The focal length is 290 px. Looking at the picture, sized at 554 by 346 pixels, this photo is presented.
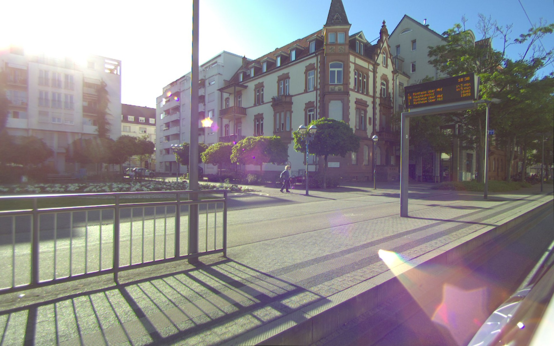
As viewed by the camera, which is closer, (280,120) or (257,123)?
(280,120)

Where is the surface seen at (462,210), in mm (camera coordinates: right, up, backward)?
(5756, -1190, -8725)

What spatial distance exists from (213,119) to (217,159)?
17.7 meters

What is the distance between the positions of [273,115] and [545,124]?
26.7 meters

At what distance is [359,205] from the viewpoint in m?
10.8

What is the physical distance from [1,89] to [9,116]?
23.9 feet

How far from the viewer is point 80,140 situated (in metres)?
38.0

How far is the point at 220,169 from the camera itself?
1644 inches

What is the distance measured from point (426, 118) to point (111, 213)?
31.3 m

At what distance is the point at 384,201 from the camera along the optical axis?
39.9 ft

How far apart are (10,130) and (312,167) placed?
4078 centimetres

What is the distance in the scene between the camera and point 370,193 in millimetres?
17510

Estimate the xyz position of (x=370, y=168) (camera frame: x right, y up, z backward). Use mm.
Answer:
(11093, 142, -32785)

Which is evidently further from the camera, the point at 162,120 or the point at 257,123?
the point at 162,120

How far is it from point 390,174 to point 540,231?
25663mm

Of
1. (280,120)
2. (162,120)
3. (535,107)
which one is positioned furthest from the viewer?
(162,120)

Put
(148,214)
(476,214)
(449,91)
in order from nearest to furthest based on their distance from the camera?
(449,91) → (476,214) → (148,214)

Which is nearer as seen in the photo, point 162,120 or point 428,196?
point 428,196

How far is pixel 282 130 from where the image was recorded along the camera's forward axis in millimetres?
33962

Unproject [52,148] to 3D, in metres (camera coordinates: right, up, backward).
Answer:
(-32.08, 2.96, -41.60)

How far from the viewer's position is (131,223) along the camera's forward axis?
7837 mm

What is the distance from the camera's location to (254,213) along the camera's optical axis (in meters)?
9.29

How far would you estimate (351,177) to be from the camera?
30.3 metres
